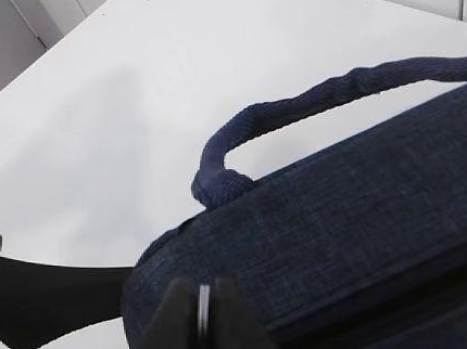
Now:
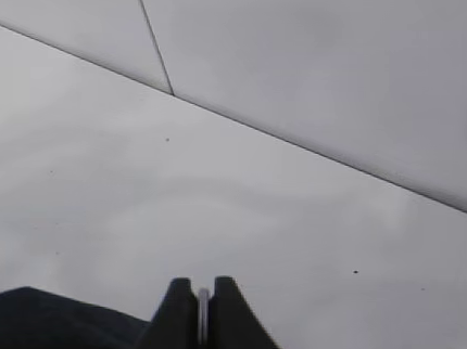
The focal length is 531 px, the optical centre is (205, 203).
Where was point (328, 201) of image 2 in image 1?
out of view
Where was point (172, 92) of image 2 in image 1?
[460, 17]
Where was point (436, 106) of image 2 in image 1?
out of view
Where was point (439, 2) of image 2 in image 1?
out of view
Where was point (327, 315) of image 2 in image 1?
out of view
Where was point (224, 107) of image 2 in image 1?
out of view
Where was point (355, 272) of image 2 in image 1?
out of view
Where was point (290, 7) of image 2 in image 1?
out of view
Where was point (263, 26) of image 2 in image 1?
out of view
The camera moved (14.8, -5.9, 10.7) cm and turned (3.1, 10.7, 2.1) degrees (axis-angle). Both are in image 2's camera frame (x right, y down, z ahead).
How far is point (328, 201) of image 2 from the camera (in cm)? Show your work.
Match in image 1: out of view, so can't triangulate
Estimated depth ≈ 32.0 cm
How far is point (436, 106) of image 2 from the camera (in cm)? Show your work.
Match in image 1: out of view, so can't triangulate
Estimated depth ≈ 25.6 cm
